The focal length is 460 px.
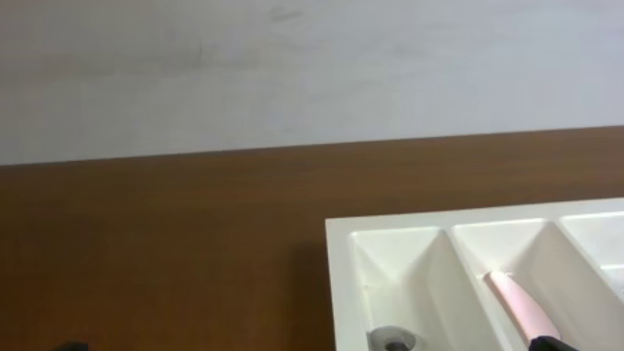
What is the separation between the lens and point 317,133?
614 mm

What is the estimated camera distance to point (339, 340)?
25.3 centimetres

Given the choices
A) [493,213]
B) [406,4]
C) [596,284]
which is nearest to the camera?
[596,284]

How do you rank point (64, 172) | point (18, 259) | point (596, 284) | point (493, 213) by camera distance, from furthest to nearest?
point (64, 172), point (18, 259), point (493, 213), point (596, 284)

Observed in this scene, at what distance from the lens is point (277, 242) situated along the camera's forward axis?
0.425m

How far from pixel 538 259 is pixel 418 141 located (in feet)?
0.931

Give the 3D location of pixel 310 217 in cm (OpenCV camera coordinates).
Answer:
(-0.1, 4.3, 45.8)

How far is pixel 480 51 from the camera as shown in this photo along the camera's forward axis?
0.569 metres

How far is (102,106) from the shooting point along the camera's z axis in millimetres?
596

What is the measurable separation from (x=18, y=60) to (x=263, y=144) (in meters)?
0.320

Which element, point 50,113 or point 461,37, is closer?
point 461,37

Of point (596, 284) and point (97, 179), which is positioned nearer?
point (596, 284)

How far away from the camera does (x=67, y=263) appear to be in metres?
0.419

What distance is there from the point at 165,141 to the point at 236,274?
0.972 feet

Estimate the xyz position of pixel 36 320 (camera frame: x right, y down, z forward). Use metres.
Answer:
(-0.219, 0.116, 0.352)

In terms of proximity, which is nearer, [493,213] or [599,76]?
[493,213]

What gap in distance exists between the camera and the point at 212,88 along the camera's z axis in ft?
1.928

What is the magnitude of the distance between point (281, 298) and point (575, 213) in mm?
239

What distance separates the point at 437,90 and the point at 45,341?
1.648 feet

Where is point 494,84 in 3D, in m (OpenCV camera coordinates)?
(0.234, -0.116, 0.586)

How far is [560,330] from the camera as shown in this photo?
301 millimetres

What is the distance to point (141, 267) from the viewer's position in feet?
1.326

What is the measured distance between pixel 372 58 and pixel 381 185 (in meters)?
0.170
